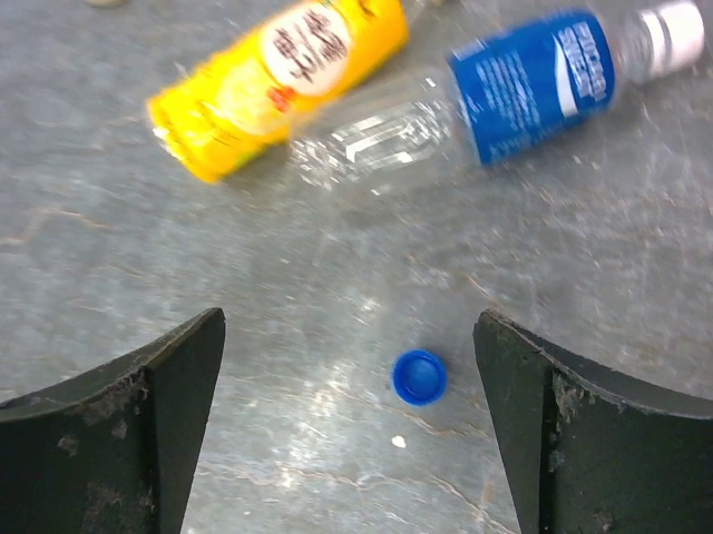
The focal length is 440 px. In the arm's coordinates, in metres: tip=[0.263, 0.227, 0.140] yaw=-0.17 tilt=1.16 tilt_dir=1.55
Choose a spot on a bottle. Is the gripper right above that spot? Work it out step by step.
Bottle: at (526, 83)
Going straight down, the gripper lands at: (417, 345)
Offset right in the image ≈ 0.071 m
Offset up in the image ≈ 0.117 m
Image right, in the arm's axes = (cos(yaw), sin(yaw)) = (cos(-0.17), sin(-0.17)) = (0.986, -0.169)
Image up, in the arm's axes = (-sin(yaw), cos(yaw)) = (0.169, 0.986)
Move = offset right × image right + offset up × image up = 0.071 × (0.986, -0.169) + 0.117 × (0.169, 0.986) = (0.090, 0.103) m
Target = tip + move = (0.263, 0.227) + (0.090, 0.103) = (0.353, 0.330) m
Distance to move = √(0.090² + 0.103²) = 0.137 m
Lined up (within 0.02 m)? 0.137 ≥ 0.02, so no
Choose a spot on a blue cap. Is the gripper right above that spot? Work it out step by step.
Blue cap: at (419, 375)
Going straight down, the gripper lands at: (417, 345)
Offset right in the image ≈ 0.001 m
Offset up in the image ≈ -0.017 m
Image right, in the arm's axes = (cos(yaw), sin(yaw)) = (cos(-0.17), sin(-0.17)) = (0.986, -0.169)
Image up, in the arm's axes = (-sin(yaw), cos(yaw)) = (0.169, 0.986)
Move = offset right × image right + offset up × image up = 0.001 × (0.986, -0.169) + (-0.017) × (0.169, 0.986) = (-0.002, -0.017) m
Target = tip + move = (0.263, 0.227) + (-0.002, -0.017) = (0.261, 0.210) m
Distance to move = √((-0.002)² + (-0.017)²) = 0.017 m
Lined up (within 0.02 m)? 0.017 < 0.02, so yes
